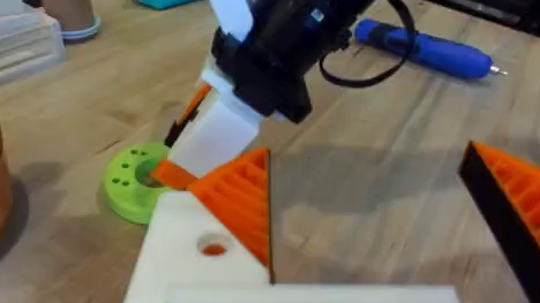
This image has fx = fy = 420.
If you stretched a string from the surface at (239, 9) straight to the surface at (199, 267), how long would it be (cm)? 17.8 cm.
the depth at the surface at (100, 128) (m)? 0.429 m.
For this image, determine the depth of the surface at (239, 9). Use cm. 24.2 cm.
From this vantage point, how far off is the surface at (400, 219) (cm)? 39.2 cm.
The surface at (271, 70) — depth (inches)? 10.0 in.
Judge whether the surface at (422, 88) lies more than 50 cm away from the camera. Yes.
